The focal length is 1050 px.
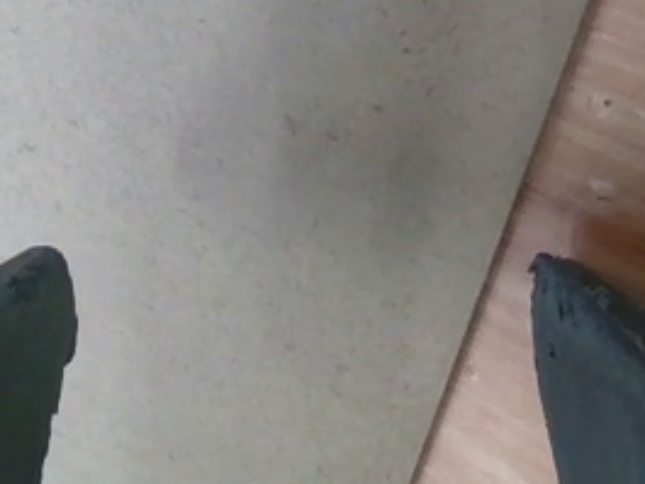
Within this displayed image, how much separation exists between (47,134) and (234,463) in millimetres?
76

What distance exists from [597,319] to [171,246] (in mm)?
100

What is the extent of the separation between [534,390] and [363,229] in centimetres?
3.6

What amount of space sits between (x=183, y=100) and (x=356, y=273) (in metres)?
0.043

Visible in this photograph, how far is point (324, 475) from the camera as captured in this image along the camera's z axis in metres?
0.202

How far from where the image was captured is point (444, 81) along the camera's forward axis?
14.7 centimetres

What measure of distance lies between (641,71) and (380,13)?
0.040m

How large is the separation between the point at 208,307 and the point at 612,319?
10.1cm

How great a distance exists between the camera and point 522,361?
160 mm

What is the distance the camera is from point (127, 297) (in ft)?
0.707

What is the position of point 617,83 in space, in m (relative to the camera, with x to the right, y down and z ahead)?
(0.037, -0.020, 0.130)

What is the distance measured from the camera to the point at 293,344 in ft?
0.628

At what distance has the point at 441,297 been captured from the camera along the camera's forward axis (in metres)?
0.165

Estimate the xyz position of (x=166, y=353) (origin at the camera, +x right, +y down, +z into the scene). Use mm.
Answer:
(-31, 22, 216)

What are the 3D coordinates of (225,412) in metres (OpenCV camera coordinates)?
(-0.019, 0.034, 0.213)

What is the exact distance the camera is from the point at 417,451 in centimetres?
18.3

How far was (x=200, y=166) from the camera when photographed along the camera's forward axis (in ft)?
0.609

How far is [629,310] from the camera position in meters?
0.118
